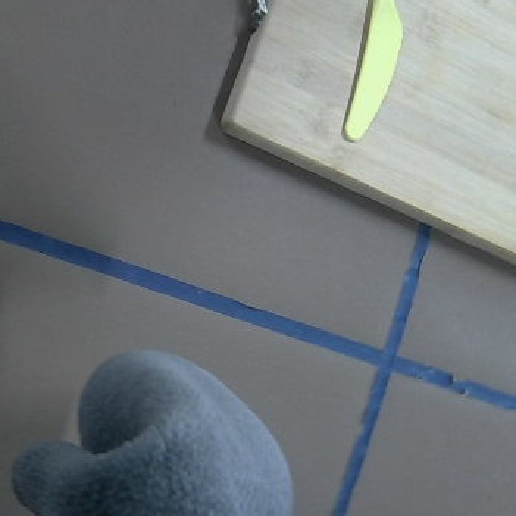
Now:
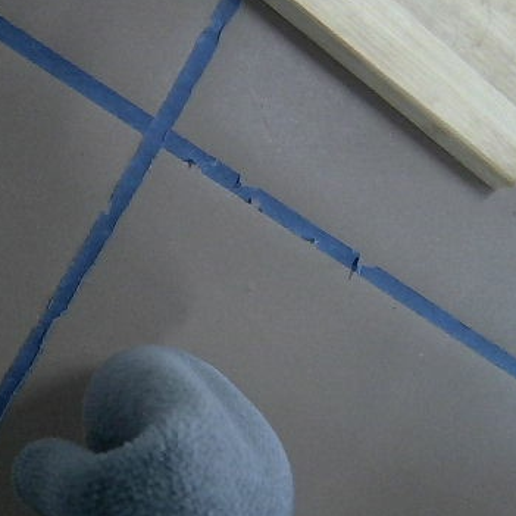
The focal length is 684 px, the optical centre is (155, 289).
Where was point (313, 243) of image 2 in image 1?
[514, 410]
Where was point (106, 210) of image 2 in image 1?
[360, 432]
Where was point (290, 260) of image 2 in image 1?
[499, 429]
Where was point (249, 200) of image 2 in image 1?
[462, 392]
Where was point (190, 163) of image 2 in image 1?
[414, 377]
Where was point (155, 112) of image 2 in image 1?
[382, 346]
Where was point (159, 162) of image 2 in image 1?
[392, 383]
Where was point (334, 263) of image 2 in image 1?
out of view
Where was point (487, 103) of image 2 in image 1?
out of view
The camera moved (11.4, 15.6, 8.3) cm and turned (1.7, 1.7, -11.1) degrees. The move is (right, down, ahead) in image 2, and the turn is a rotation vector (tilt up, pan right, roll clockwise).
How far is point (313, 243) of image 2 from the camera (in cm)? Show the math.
In image 1: (514, 410)
Lens distortion: small
Without the rotation = (514, 410) rotated by (-1.7, -1.7, 11.1) degrees = (460, 494)
Parallax in y = 494 - 243 = 251 px
Pixels from centre = 494 - 289 = 205 px
Depth = (focal length * move down - pixels from centre * move ahead) / parallax = (684 * 15.6 - 205 * 8.3) / 251 = (10670.4 - 1701.5) / 251 = 8968.9 / 251 = 35.7 cm
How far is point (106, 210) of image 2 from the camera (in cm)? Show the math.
In image 1: (360, 432)
Lens distortion: small
Without the rotation = (360, 432) rotated by (-1.7, -1.7, 11.1) degrees = (306, 487)
Parallax in y = 487 - 210 = 277 px
Pixels from centre = 487 - 289 = 198 px
Depth = (focal length * move down - pixels from centre * move ahead) / parallax = (684 * 15.6 - 198 * 8.3) / 277 = (10670.4 - 1643.4) / 277 = 9027 / 277 = 32.6 cm
